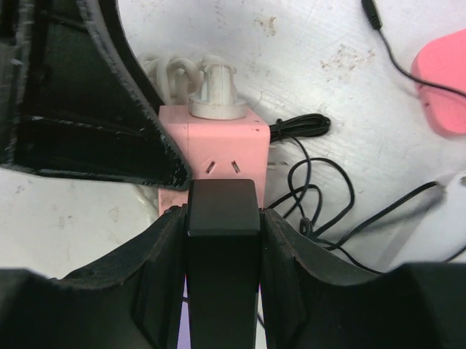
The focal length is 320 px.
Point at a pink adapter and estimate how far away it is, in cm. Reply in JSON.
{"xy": [222, 137], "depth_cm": 15.8}
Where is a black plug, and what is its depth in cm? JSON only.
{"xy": [372, 17], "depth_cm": 22.4}
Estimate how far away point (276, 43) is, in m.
0.249
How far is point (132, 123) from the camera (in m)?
0.140
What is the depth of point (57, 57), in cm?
12.2
